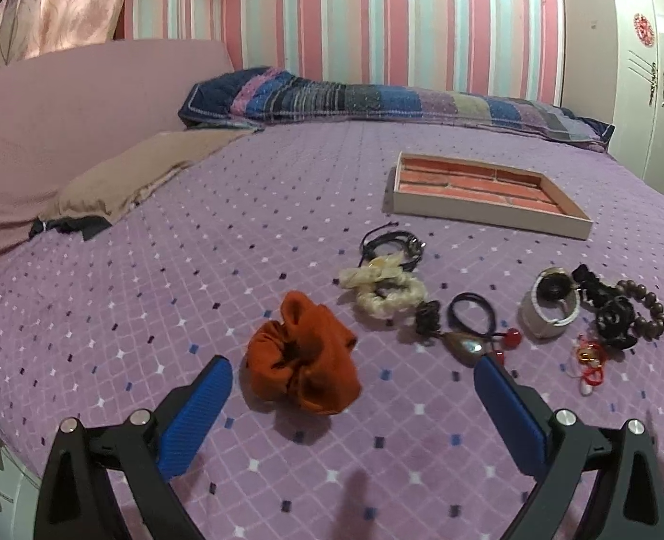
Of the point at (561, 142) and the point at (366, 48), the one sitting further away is the point at (366, 48).
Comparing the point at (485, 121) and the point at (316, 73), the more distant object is the point at (316, 73).
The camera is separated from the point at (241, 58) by 60.3 inches.
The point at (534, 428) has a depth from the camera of 2.3 inches.
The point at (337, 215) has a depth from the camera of 16.1 inches.
